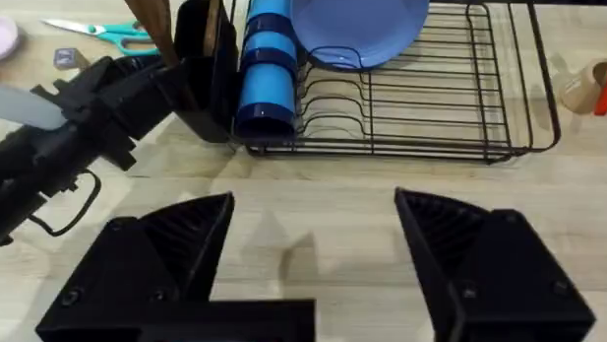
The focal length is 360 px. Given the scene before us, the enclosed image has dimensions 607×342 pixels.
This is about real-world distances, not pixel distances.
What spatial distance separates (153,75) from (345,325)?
34.8 centimetres

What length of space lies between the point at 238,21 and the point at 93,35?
227mm

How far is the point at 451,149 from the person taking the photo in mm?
509

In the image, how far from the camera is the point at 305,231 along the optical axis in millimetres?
474

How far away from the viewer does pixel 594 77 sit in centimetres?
49.5

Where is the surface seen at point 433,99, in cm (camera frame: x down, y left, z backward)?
(-10.9, -19.6, -53.9)

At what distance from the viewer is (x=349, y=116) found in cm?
52.7

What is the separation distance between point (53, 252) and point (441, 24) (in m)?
0.657

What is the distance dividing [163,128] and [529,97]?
1.796ft

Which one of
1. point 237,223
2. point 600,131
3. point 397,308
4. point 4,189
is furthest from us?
point 600,131

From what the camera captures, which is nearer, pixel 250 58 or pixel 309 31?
pixel 250 58

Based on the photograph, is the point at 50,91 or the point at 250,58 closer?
the point at 250,58

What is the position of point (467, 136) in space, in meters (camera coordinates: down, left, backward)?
(-0.050, -0.238, -0.518)

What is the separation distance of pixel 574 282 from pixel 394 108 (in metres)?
0.324

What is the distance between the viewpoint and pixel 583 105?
1.675 feet

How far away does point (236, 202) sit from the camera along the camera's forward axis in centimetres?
48.5

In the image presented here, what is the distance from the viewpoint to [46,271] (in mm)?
460

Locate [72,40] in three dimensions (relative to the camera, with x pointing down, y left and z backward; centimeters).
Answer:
(-20.6, 36.6, -57.2)

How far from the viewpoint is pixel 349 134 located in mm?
519

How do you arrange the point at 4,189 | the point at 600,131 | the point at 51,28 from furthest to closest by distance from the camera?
the point at 51,28 → the point at 600,131 → the point at 4,189

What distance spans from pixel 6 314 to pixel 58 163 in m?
0.290

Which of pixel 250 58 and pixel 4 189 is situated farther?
pixel 250 58

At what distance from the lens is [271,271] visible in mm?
458
